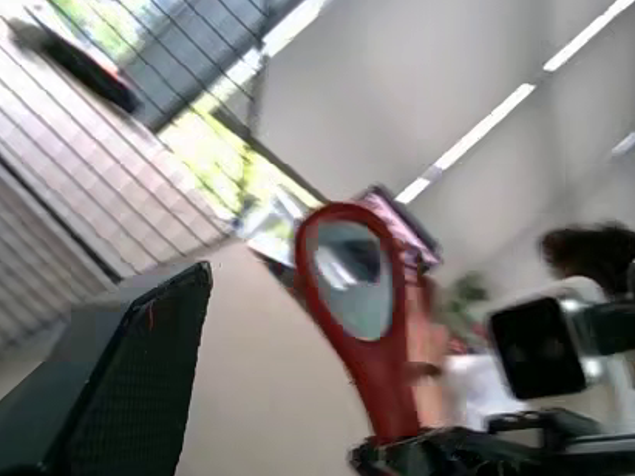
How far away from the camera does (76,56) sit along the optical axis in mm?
609

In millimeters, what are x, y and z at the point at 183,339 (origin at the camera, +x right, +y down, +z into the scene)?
(-19, 15, 90)

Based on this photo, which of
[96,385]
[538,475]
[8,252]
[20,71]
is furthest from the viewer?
[20,71]

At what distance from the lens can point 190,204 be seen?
597 mm

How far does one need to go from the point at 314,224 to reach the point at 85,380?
0.11m

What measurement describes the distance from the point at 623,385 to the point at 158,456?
0.19m

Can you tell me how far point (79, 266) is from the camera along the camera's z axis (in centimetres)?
32.0

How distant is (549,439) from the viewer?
0.670ft

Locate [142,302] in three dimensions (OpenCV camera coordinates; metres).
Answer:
(-0.022, 0.008, 0.080)

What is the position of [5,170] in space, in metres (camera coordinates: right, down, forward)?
(-0.164, -0.036, 0.335)

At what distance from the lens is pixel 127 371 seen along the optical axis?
0.07 m

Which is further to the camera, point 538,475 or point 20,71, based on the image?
point 20,71

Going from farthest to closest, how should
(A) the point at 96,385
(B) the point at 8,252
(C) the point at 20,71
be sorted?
(C) the point at 20,71 → (B) the point at 8,252 → (A) the point at 96,385

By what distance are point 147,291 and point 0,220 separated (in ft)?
0.81

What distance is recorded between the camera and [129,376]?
0.07m

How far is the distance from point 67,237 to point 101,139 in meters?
0.21

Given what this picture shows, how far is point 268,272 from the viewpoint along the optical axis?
63.5 centimetres

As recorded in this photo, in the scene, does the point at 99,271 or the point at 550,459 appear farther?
the point at 99,271

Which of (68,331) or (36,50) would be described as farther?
(36,50)

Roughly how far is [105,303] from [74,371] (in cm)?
1.4

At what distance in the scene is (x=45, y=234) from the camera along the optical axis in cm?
31.7

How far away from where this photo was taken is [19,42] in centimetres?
54.0
